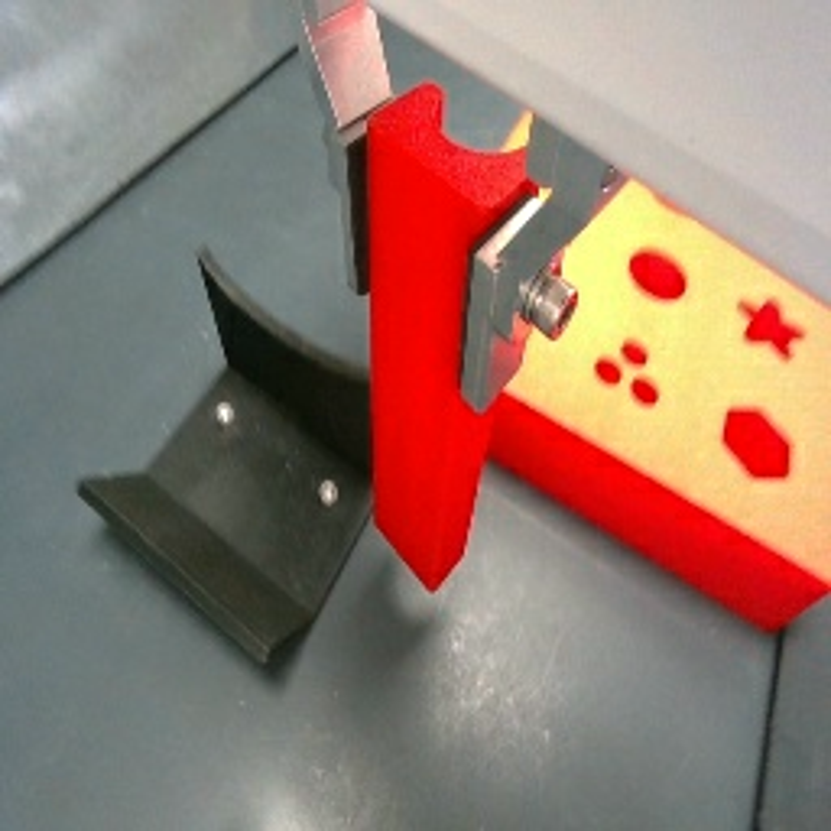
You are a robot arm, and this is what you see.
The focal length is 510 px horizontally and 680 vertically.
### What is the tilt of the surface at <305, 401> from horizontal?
89°

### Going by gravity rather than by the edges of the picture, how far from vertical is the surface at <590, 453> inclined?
2°

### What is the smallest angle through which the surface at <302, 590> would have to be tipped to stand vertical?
88°

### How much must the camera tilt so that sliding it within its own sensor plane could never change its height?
36°

